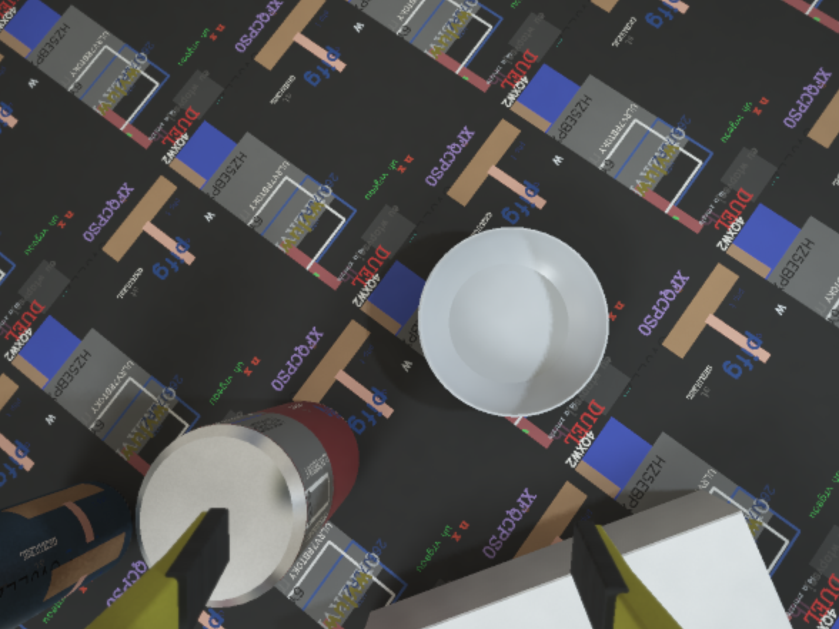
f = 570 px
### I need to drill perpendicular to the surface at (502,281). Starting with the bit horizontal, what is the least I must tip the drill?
about 90 deg

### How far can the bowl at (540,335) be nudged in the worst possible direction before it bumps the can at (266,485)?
about 59 millimeters

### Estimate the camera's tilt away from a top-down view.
about 6 deg

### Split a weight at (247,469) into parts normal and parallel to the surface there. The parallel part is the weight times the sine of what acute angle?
about 0 deg

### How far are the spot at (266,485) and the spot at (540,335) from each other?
about 178 millimeters

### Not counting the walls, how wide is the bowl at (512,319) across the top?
about 100 millimeters

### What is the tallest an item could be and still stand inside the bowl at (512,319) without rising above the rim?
about 25 millimeters

